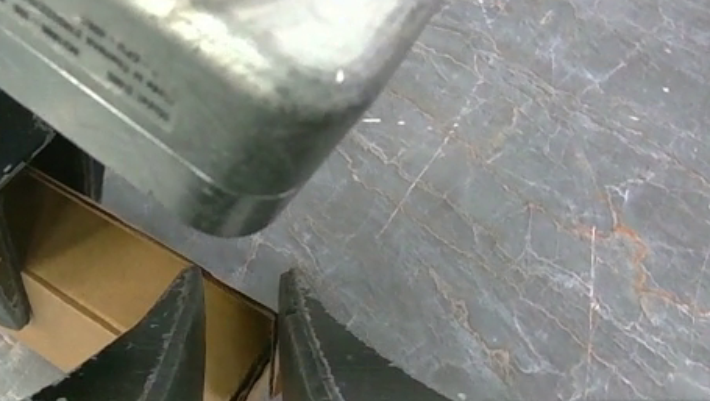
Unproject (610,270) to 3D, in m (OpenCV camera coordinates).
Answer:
(0.102, 0.029, 0.291)

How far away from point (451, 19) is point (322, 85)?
12.20 inches

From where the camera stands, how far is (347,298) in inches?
10.23

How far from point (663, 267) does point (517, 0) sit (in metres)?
0.148

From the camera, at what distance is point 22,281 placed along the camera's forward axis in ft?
0.523

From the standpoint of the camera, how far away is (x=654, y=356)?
0.908ft

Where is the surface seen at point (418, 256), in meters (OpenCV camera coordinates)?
(0.024, 0.022, 0.275)

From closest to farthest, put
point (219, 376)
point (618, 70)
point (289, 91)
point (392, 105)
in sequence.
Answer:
1. point (289, 91)
2. point (219, 376)
3. point (392, 105)
4. point (618, 70)

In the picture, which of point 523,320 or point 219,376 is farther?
point 523,320

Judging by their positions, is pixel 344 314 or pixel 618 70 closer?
pixel 344 314

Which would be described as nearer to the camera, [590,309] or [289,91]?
[289,91]

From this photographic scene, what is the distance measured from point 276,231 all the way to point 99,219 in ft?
0.368

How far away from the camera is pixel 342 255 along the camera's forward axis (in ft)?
0.879

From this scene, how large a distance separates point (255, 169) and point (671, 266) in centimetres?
28.3

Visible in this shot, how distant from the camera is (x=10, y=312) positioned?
0.167 meters

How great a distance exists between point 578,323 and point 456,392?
0.059 metres

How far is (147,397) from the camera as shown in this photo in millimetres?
76

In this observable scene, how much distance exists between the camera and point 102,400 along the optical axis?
7.3 cm

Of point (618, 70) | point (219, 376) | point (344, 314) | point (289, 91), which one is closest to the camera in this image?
point (289, 91)

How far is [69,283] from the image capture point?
155mm

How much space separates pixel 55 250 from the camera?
0.513ft

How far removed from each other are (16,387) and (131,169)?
0.647ft

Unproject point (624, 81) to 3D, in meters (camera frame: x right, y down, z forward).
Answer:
(0.126, -0.056, 0.344)
